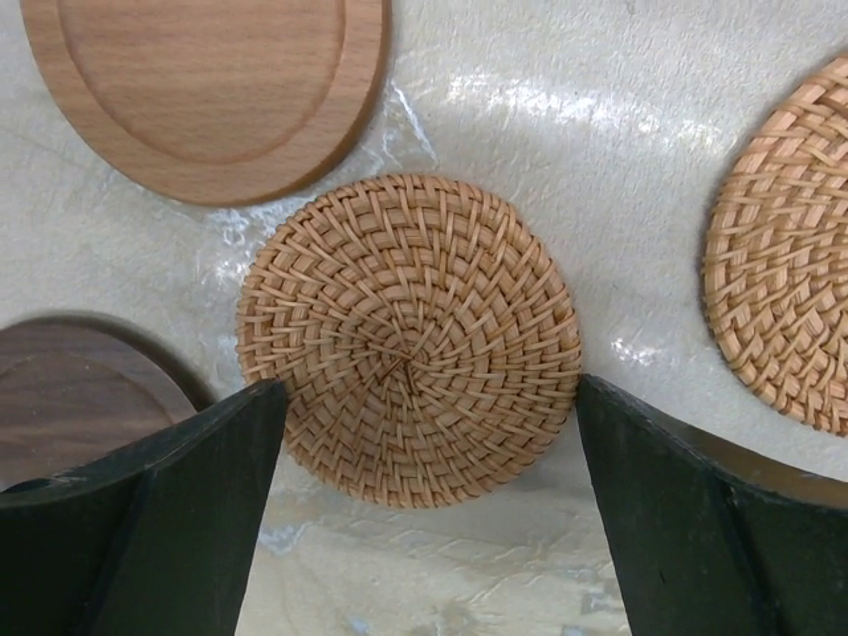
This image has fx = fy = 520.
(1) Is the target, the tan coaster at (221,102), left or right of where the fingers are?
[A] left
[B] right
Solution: [A] left
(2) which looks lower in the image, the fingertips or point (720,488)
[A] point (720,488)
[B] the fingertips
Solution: [A] point (720,488)
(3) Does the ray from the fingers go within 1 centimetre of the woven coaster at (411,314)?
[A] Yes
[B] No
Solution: [B] No
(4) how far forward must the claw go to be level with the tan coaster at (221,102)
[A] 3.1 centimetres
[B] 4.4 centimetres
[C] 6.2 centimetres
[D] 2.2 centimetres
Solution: [B] 4.4 centimetres
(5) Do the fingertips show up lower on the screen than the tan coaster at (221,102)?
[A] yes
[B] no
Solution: [A] yes
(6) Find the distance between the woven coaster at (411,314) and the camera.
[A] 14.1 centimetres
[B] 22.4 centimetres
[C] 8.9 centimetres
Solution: [A] 14.1 centimetres
